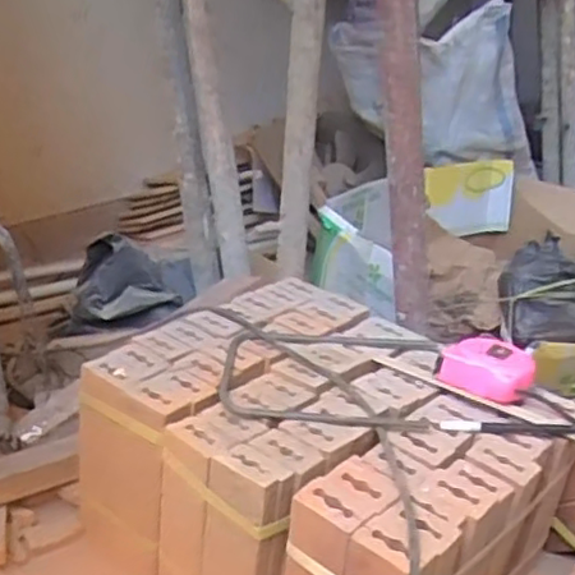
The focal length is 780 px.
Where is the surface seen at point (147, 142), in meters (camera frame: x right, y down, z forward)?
(-0.278, -0.282, 1.582)

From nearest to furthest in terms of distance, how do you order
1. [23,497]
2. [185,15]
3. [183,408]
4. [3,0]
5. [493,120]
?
[183,408], [23,497], [185,15], [3,0], [493,120]

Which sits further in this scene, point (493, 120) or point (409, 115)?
point (493, 120)

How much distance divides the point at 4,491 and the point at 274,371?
34.4 cm

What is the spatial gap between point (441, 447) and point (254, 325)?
0.891ft

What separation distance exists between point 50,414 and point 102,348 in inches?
6.33

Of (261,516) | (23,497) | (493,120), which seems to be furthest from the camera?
(493,120)

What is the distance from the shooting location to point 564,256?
137.0cm

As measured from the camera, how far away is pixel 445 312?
1.321 meters

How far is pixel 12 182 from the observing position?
1.665m

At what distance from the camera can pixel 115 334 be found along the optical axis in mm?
1132

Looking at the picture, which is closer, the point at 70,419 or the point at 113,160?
the point at 70,419

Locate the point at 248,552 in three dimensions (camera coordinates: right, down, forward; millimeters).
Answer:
(-35, 239, 673)

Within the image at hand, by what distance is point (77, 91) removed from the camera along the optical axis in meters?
1.479

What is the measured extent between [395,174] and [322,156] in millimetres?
828

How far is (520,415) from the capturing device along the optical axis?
793 mm

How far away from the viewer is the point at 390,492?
66.4cm

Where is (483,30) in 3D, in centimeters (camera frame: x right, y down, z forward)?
(33.3, -43.1, 139.1)

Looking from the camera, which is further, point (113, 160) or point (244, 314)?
point (113, 160)

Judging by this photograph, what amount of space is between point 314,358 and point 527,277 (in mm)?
596

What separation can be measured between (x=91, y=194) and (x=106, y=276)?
566mm

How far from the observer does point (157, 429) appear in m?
0.736

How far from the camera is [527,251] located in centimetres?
133.9
